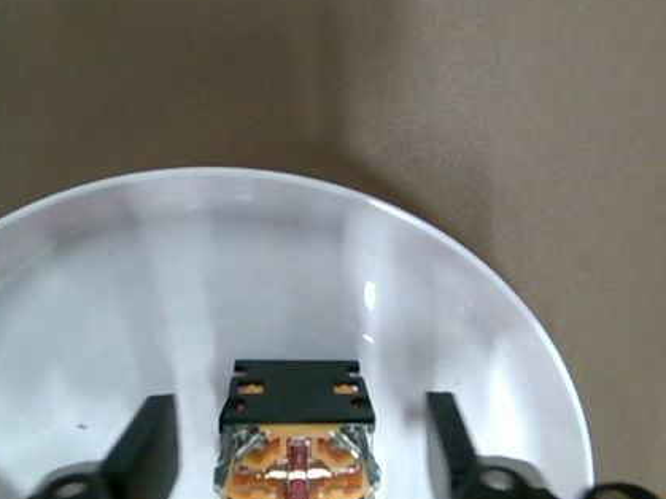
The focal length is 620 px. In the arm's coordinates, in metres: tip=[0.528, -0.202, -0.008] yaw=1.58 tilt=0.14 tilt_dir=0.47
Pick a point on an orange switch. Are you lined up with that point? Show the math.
Orange switch: pixel (298, 448)
Spot straight below the gripper: (300, 418)
Gap right in the image ≈ 0.000 m
Gap up in the image ≈ 0.011 m (as if seen from straight overhead; perspective puts the point's pixel below the landing spot)
Image right, in the arm's axes = (cos(yaw), sin(yaw)) = (cos(1.58), sin(1.58)) = (-0.009, 1.000)
Image up, in the arm's axes = (-sin(yaw), cos(yaw)) = (-1.000, -0.009)
Move = gap right · image right + gap up · image up = 0.000 · (-0.009, 1.000) + 0.011 · (-1.000, -0.009) = (-0.011, 0.000) m
New position = tip + move = (0.528, -0.202) + (-0.011, 0.000) = (0.517, -0.202) m
Length of the move = √((-0.011)² + 0.000²) = 0.011 m
Lined up (within 0.02 m)? 0.011 < 0.02, so yes
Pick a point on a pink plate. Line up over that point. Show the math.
Pink plate: pixel (18, 290)
Spot straight below the gripper: (300, 418)
Gap right in the image ≈ -0.065 m
Gap up in the image ≈ 0.042 m
Image right, in the arm's axes = (cos(yaw), sin(yaw)) = (cos(1.58), sin(1.58)) = (-0.009, 1.000)
Image up, in the arm's axes = (-sin(yaw), cos(yaw)) = (-1.000, -0.009)
Move = gap right · image right + gap up · image up = -0.065 · (-0.009, 1.000) + 0.042 · (-1.000, -0.009) = (-0.041, -0.065) m
New position = tip + move = (0.528, -0.202) + (-0.041, -0.065) = (0.487, -0.267) m
Length of the move = √((-0.041)² + (-0.065)²) = 0.077 m
Lined up before moving (within 0.02 m)? 0.077 ≥ 0.02, so no
